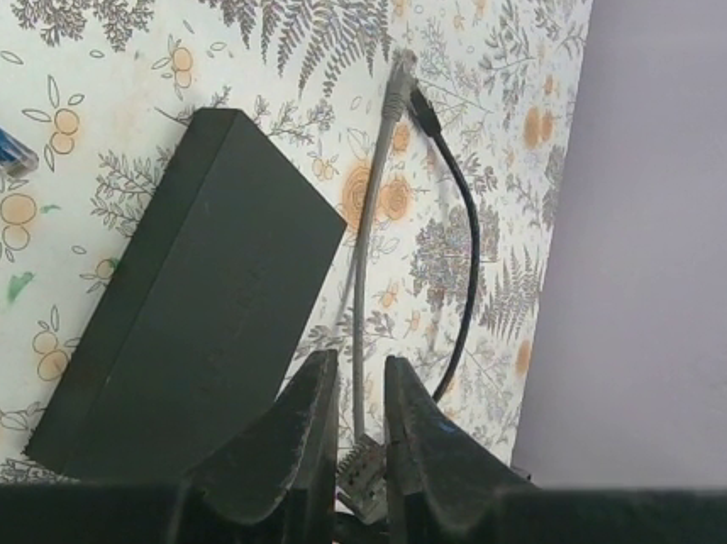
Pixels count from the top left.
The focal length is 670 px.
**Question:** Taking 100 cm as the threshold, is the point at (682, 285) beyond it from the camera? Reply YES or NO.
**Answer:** NO

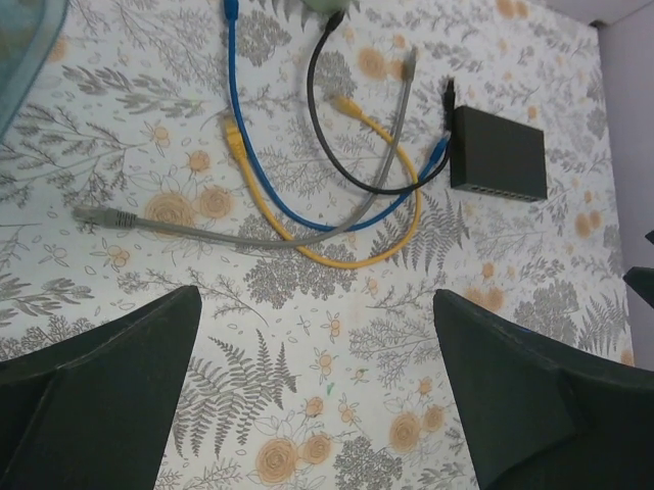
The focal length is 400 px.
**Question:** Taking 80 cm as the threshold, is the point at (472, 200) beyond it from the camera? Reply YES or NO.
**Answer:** NO

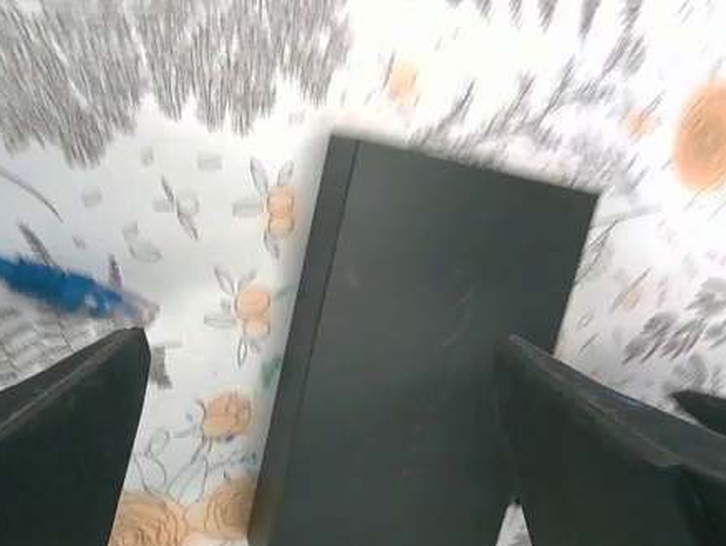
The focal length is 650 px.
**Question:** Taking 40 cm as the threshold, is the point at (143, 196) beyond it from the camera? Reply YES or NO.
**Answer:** NO

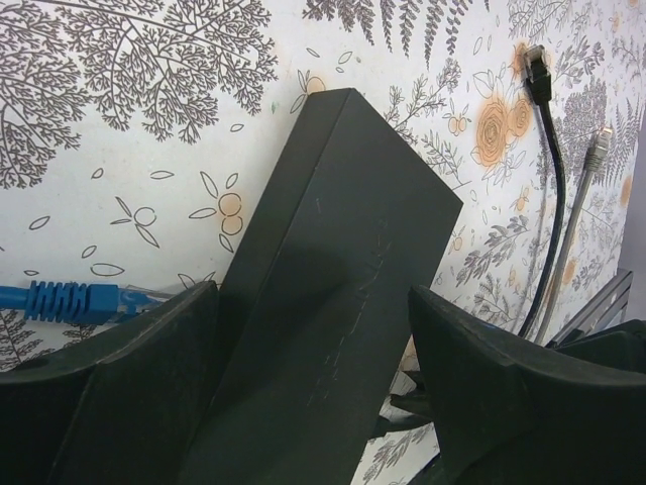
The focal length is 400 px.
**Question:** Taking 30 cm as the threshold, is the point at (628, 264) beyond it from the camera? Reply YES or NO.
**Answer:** YES

